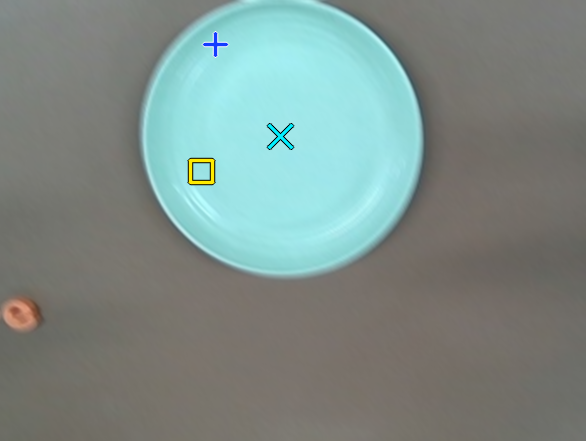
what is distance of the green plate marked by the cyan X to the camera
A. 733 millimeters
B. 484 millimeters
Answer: B.
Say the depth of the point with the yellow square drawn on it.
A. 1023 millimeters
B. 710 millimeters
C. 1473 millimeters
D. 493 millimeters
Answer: D.
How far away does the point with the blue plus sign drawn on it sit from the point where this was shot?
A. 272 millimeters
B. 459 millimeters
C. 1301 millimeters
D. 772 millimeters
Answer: B.
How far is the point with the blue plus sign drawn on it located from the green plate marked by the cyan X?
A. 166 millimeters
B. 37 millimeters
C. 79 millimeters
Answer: C.
